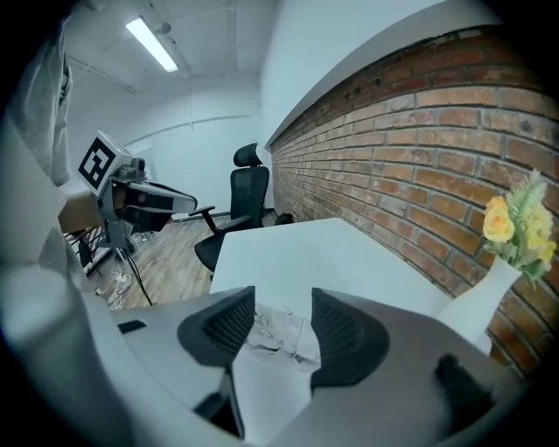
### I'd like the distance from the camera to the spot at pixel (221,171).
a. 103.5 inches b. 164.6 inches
a

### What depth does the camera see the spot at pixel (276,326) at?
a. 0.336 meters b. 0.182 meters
b

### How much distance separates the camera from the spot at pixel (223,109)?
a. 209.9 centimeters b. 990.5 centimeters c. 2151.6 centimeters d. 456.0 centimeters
a

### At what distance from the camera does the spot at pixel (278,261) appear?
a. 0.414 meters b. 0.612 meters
a

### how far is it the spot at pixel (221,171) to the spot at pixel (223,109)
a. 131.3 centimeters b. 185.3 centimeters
a

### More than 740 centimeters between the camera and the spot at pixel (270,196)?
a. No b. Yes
a

